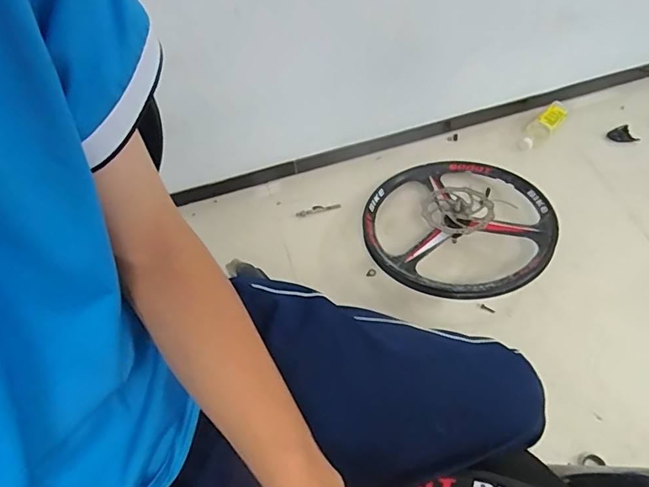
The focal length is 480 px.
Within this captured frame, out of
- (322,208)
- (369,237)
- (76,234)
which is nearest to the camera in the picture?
(76,234)

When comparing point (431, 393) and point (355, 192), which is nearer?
point (431, 393)

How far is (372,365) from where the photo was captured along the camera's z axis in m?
0.480

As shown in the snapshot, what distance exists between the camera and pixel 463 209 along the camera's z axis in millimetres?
1053

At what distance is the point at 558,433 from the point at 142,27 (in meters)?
0.976

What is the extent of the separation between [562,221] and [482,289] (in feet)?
0.955

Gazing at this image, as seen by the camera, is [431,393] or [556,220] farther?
[556,220]

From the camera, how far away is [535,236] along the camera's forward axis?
1.007 m

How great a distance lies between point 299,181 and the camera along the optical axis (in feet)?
4.072

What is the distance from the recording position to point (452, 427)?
0.464 meters

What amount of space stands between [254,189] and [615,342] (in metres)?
0.882

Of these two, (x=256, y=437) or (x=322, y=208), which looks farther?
(x=322, y=208)

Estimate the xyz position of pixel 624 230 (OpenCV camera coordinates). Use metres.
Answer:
(0.664, -0.029, 1.065)

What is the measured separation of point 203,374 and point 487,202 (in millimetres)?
862

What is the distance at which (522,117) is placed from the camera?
4.262 ft

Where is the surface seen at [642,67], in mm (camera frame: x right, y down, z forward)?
(909, -502, 1370)

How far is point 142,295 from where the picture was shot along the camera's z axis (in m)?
0.354

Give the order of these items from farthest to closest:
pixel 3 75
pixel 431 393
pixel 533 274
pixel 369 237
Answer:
pixel 369 237 > pixel 533 274 > pixel 431 393 > pixel 3 75

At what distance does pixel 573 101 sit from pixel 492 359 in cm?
114.4

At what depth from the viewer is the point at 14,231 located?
255 millimetres

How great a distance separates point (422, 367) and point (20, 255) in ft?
1.188

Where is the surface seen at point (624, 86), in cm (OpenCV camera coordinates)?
(86.5, -45.1, 138.2)

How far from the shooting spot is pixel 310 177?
1.257 metres
